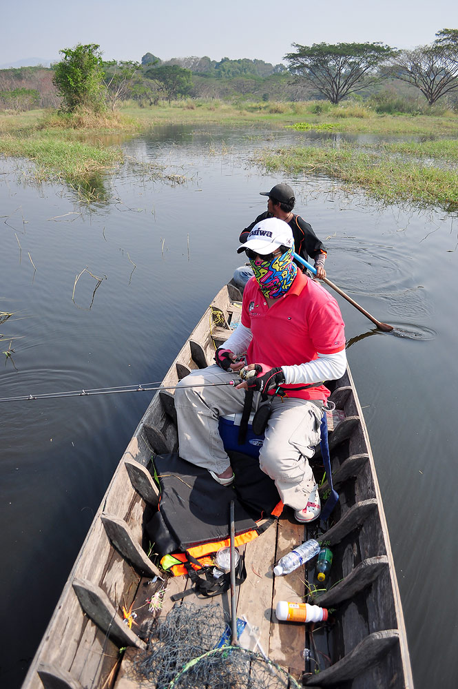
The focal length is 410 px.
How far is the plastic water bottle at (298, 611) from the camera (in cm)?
265.8
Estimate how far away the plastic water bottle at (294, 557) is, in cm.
301.2
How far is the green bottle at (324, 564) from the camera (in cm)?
301.8
